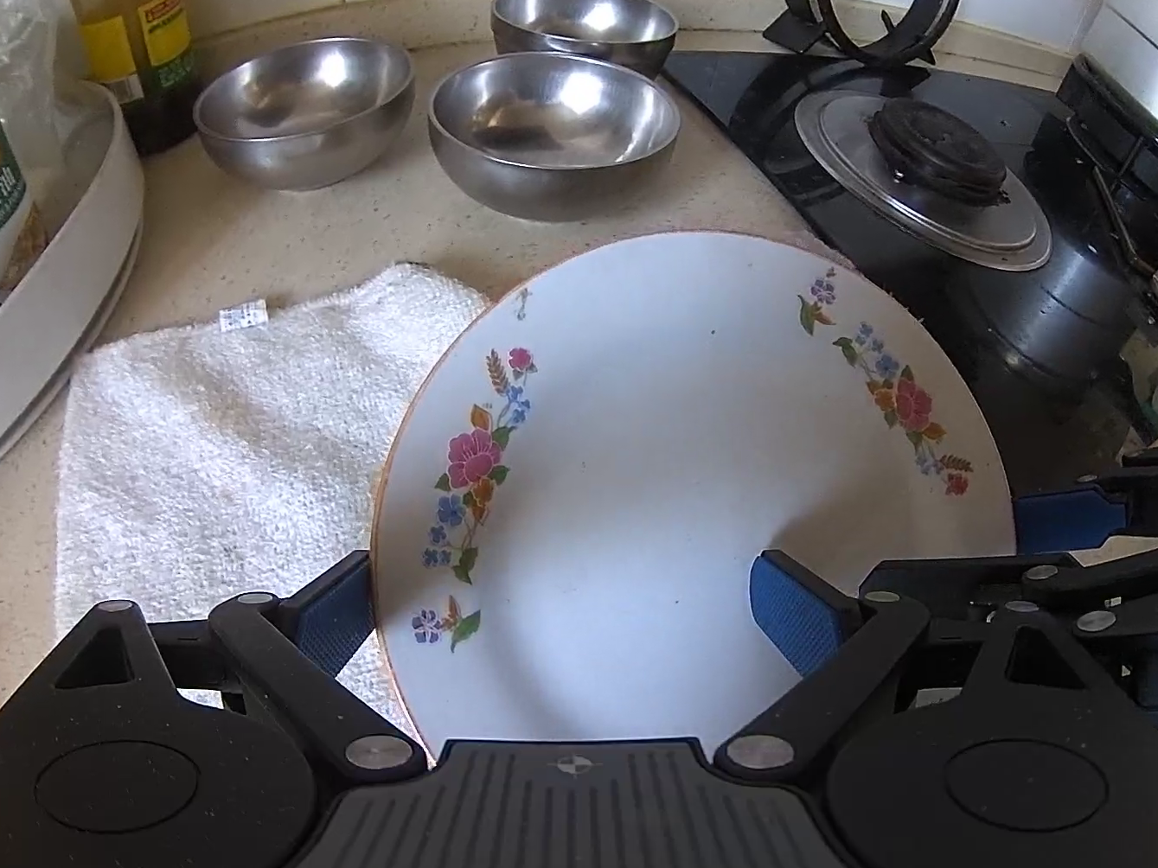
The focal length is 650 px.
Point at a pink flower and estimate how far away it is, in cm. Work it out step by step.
Position in the image: (476, 453)
Opposite edges: (448, 470), (493, 441)
Size in pixels = sqrt((493 - 448)^2 + (470 - 441)^2) = 54 px
Physical size: about 1.3 cm
Distance = focal length * physical size / size in pixels = 650 * 1.3 / 54 = 15.6 cm
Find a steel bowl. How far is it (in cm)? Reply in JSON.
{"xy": [303, 113], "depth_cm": 29.8}
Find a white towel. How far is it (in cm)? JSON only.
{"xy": [221, 465], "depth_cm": 20.1}
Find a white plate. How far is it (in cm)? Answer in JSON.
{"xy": [668, 410], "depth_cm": 16.0}
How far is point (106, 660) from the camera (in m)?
0.071
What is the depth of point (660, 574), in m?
0.150
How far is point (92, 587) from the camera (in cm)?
16.8
